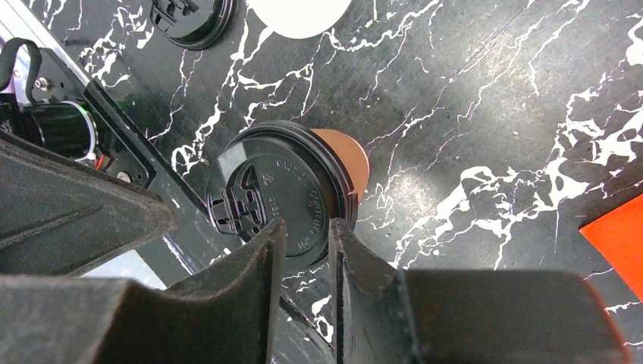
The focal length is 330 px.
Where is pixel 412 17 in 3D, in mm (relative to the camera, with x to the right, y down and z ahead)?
(61, -113, 220)

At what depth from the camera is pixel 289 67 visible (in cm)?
26.3

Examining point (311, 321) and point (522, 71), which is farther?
point (311, 321)

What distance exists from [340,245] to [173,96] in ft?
0.912

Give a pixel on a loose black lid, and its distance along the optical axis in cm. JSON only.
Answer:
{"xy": [190, 19], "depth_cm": 26.5}

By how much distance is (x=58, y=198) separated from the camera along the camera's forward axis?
0.434ft

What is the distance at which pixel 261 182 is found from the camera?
0.178 meters

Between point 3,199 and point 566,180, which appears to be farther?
point 566,180

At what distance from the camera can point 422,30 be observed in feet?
0.720

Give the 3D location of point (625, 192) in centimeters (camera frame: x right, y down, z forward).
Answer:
(18.6, 0.4, 19.9)

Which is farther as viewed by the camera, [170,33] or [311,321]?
[311,321]

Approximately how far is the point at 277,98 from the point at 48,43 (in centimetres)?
29.7

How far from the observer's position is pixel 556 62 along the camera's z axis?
19.7 cm

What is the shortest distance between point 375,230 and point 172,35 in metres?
0.234

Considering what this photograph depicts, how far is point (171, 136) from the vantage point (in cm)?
33.0

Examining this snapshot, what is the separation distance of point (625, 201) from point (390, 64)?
0.171 m

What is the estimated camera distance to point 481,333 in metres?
0.030

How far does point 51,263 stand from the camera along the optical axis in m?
0.135
